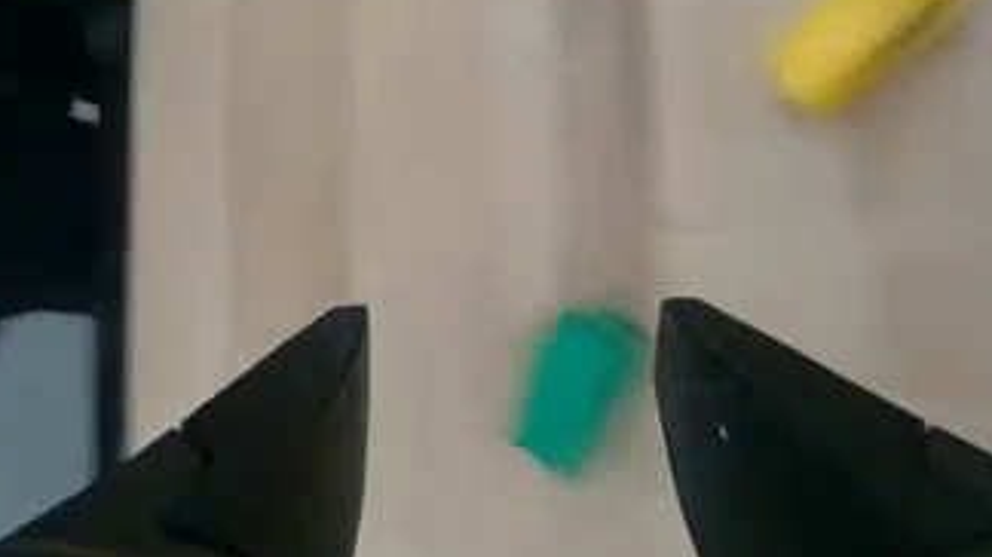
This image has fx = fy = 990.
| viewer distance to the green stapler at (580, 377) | 8.8 inches. |
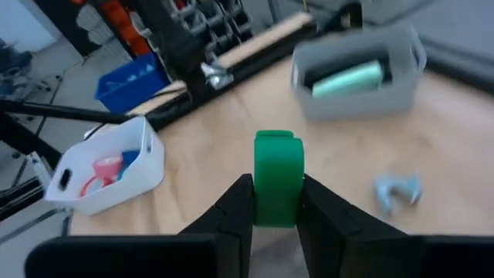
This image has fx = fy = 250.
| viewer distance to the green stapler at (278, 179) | 3.5 inches. |
